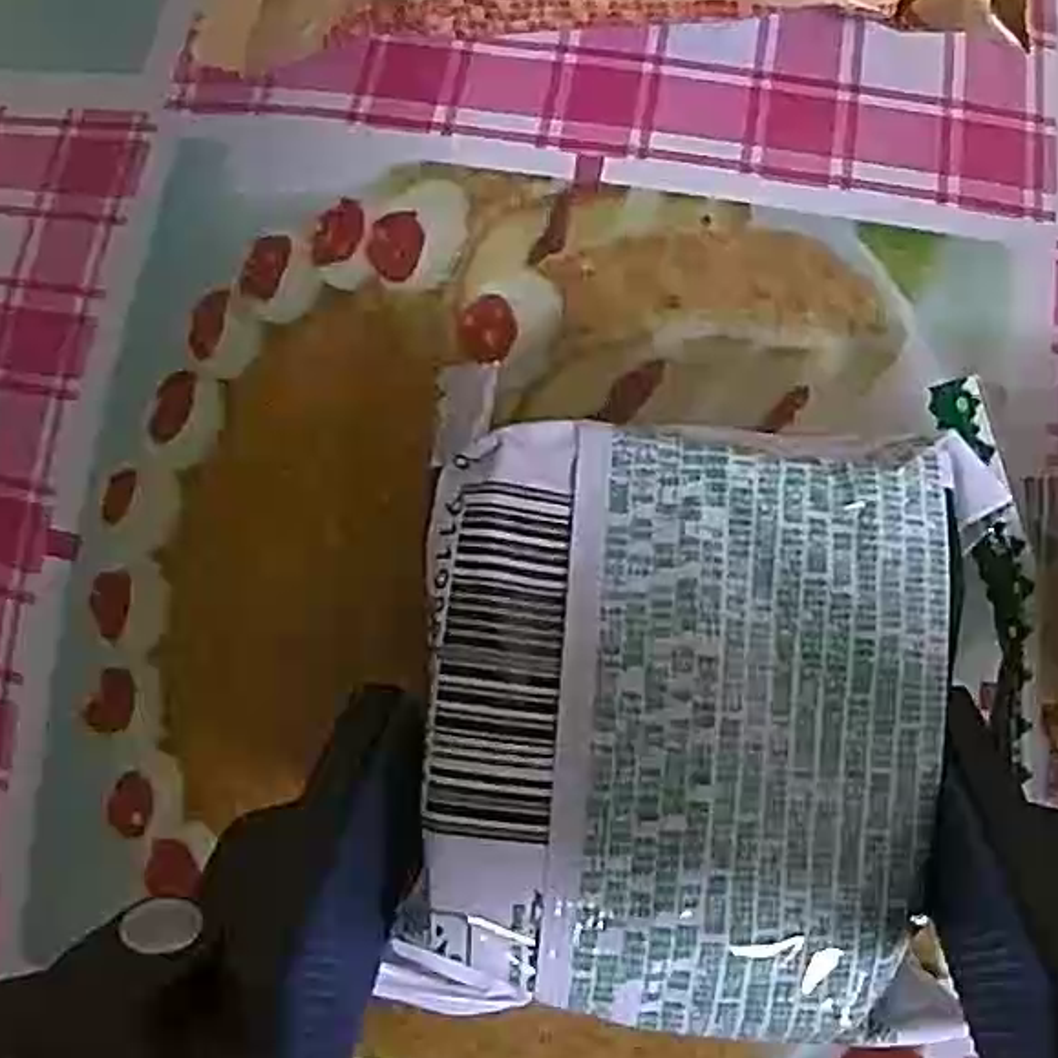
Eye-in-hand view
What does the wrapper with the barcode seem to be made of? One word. Plastic
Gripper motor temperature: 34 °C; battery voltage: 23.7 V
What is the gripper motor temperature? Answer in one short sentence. The gripper motor temperature is 34 °C.
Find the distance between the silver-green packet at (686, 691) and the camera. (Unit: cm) 10.0
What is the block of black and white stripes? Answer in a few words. A barcode
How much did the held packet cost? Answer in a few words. Can't tell from the photo
